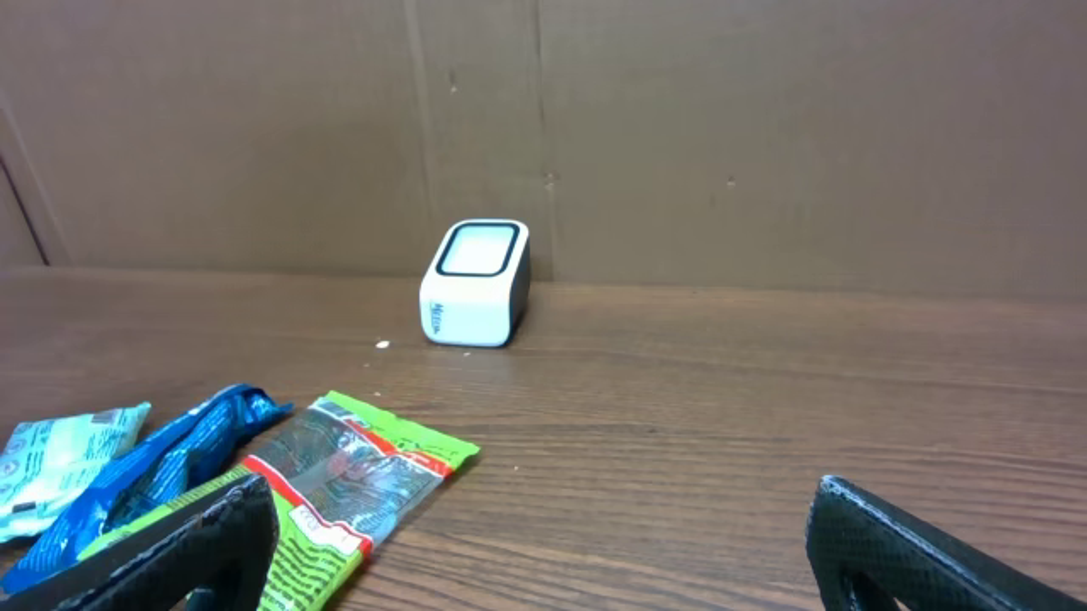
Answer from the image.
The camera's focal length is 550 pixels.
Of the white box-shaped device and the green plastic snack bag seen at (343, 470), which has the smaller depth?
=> The nearer one is the green plastic snack bag.
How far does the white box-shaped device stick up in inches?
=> Its top is 3.5 in up.
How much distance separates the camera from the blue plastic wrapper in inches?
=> The depth is 14.3 in.
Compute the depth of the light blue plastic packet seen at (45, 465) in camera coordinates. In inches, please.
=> It's about 14.3 in away.
